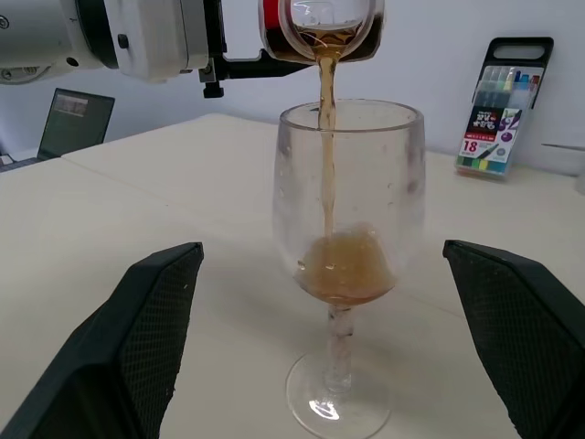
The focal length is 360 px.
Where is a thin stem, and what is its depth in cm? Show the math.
Pixel: (338, 372)
Edges: (328, 348), (350, 350)
Span in pixels = sqrt((350 - 328)^2 + (350 - 348)^2) = 22 px
Real span ≈ 1.4 cm
Depth = focal length * real span / span in pixels = 360 * 1.4 / 22 = 22.9 cm
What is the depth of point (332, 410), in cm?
21.8
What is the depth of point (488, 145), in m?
0.524
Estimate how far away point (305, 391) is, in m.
0.229
